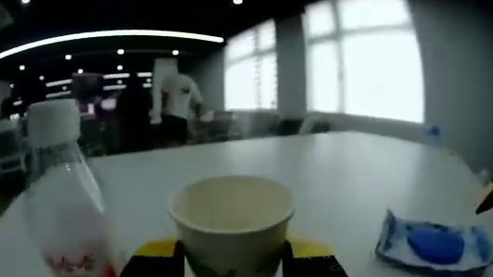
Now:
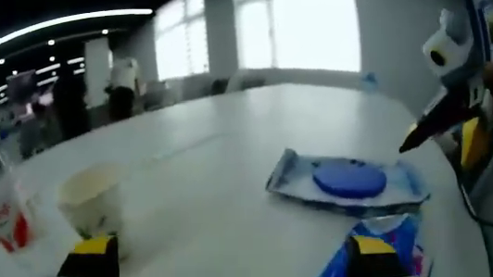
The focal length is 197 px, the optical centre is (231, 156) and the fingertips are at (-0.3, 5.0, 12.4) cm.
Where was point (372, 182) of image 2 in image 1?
[455, 248]
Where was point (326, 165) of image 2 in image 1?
[418, 229]
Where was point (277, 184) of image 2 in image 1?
[384, 247]
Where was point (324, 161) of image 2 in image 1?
[415, 225]
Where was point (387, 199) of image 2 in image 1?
[466, 264]
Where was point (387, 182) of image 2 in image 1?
[465, 248]
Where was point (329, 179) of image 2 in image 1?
[425, 244]
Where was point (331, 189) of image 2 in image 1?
[426, 254]
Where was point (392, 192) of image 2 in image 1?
[468, 257]
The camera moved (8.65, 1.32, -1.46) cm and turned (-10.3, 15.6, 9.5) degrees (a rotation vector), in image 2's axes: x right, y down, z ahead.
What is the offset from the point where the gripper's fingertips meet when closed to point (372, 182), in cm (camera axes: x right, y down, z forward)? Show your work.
In image 1: (455, 248)
Lens distortion: too large to triangulate
Estimated depth ≈ 20.3 cm
Right of the camera ≈ 18.2 cm
Down from the camera ≈ 3.4 cm
From the fingertips = (right, down, depth) - fingertips = (18.2, 3.4, 20.3) - (-0.3, 5.0, 12.4) = (18.5, -1.6, 7.9) cm
If I closed now, would that point be between the fingertips? no
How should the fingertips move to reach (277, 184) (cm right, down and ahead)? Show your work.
In image 1: (384, 247)
Lens distortion: too large to triangulate
Estimated depth ≈ 23.7 cm
Right of the camera ≈ 5.8 cm
Down from the camera ≈ 3.5 cm
From the fingertips = (right, down, depth) - fingertips = (5.8, 3.5, 23.7) - (-0.3, 5.0, 12.4) = (6.1, -1.5, 11.3) cm
If I closed now, would that point be between the fingertips? no
